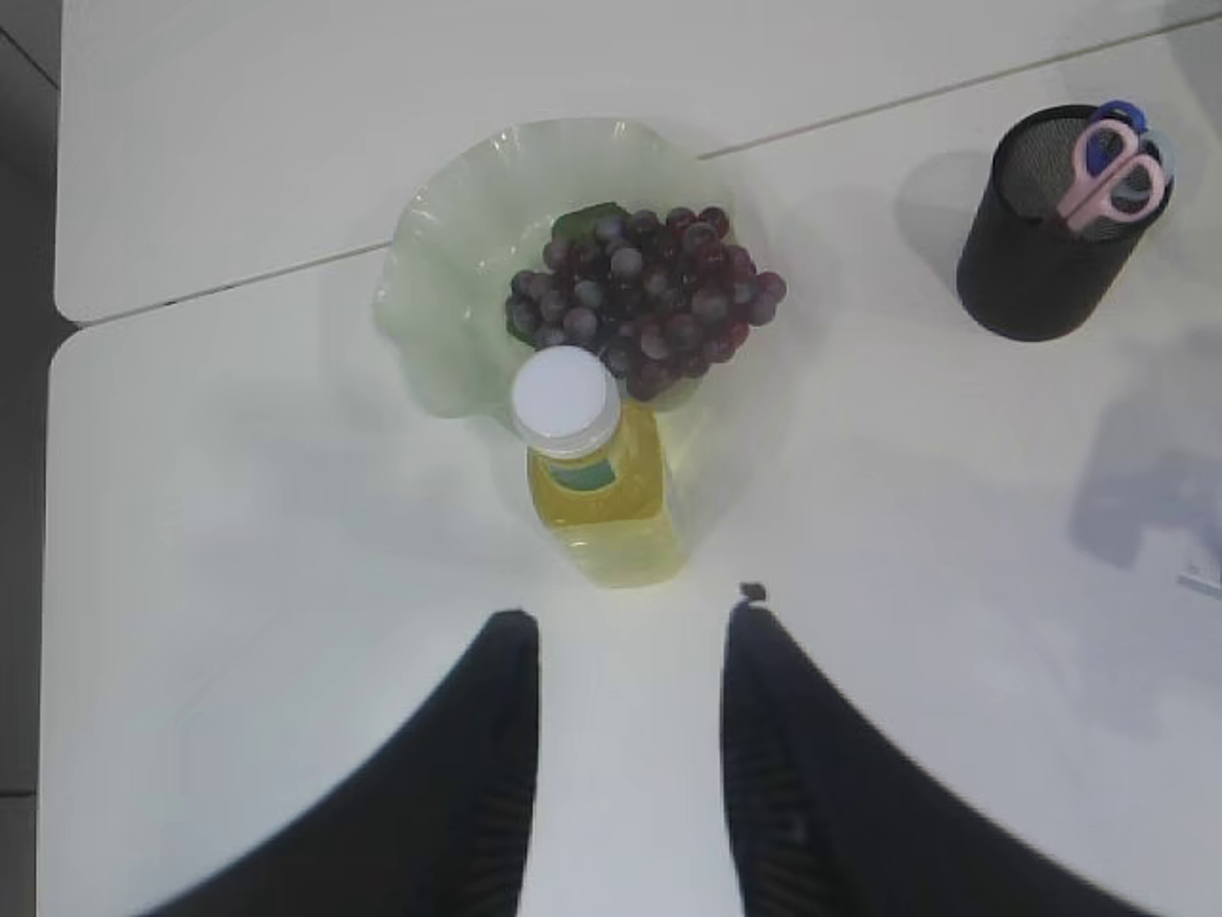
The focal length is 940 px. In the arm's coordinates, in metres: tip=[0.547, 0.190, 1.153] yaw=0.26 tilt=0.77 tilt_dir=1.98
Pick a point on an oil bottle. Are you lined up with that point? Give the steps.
Oil bottle: pixel (594, 478)
Going straight down, the gripper lands at: (729, 792)
Error right in the picture: about -0.046 m
Error up in the picture: about 0.116 m
Picture right, in the arm's axes = (cos(yaw), sin(yaw)) = (cos(0.26), sin(0.26)) = (0.966, 0.257)
Picture up, in the arm's axes = (-sin(yaw), cos(yaw)) = (-0.257, 0.966)
Move = error right * picture right + error up * picture up = -0.046 * (0.966, 0.257) + 0.116 * (-0.257, 0.966) = (-0.074, 0.100) m
Target = tip + move = (0.547, 0.190) + (-0.074, 0.100) = (0.473, 0.290) m
Distance to move = sqrt((-0.074)^2 + 0.100^2) = 0.124 m
Lined up (within 0.02 m)? 0.124 >= 0.02, so no
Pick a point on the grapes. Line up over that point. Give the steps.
Grapes: pixel (638, 298)
Going straight down, the gripper lands at: (729, 792)
Error right in the picture: about -0.038 m
Error up in the picture: about 0.250 m
Picture right, in the arm's axes = (cos(yaw), sin(yaw)) = (cos(0.26), sin(0.26)) = (0.966, 0.257)
Picture up, in the arm's axes = (-sin(yaw), cos(yaw)) = (-0.257, 0.966)
Move = error right * picture right + error up * picture up = -0.038 * (0.966, 0.257) + 0.250 * (-0.257, 0.966) = (-0.101, 0.232) m
Target = tip + move = (0.547, 0.190) + (-0.101, 0.232) = (0.446, 0.422) m
Distance to move = sqrt((-0.101)^2 + 0.232^2) = 0.253 m
Lined up already (within 0.02 m)? 0.253 >= 0.02, so no
